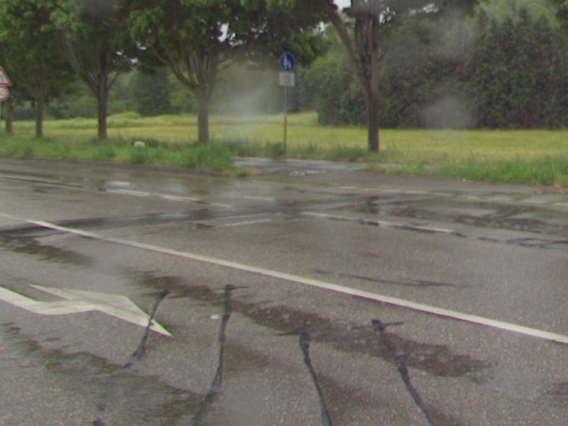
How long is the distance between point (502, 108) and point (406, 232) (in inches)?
1941

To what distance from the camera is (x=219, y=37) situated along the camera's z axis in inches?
1172

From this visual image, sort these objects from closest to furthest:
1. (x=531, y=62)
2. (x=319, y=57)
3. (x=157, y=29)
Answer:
(x=319, y=57), (x=157, y=29), (x=531, y=62)

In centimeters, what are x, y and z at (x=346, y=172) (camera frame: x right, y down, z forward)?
(159, -99, 2093)

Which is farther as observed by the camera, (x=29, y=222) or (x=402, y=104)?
(x=402, y=104)

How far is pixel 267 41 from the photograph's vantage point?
29.5m

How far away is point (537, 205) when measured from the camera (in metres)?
16.3

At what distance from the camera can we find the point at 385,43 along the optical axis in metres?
25.6

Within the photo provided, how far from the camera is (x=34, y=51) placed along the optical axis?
44.2 m

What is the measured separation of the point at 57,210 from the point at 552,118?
44.5m

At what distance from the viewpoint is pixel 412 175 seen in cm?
1889

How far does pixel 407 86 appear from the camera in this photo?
64434 mm

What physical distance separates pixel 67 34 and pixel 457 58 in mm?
32779

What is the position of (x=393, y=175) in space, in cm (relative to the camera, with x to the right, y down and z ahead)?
(262, -83, 1953)

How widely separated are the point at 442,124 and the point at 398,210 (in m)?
50.7

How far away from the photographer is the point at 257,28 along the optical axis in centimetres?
3154

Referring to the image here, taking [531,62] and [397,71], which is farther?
[397,71]

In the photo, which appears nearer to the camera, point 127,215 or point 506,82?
point 127,215

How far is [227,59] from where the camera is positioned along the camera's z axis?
34.1 m

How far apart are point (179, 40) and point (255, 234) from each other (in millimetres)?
22682

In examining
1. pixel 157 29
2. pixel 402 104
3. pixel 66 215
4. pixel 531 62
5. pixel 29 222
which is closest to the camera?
pixel 29 222

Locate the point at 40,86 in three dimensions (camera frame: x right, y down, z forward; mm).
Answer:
(-13239, -6913, 48113)

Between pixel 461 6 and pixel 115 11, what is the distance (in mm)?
13269
